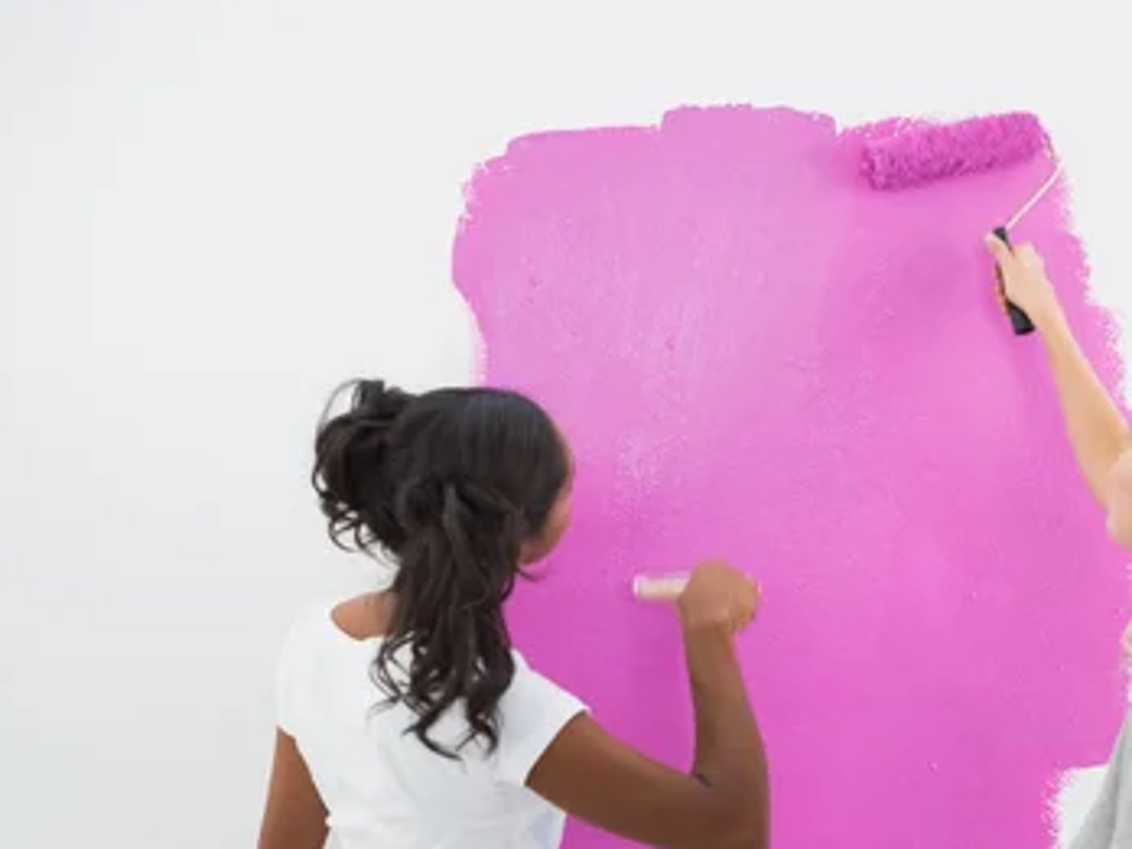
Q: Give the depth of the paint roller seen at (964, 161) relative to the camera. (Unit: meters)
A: 3.17 meters.
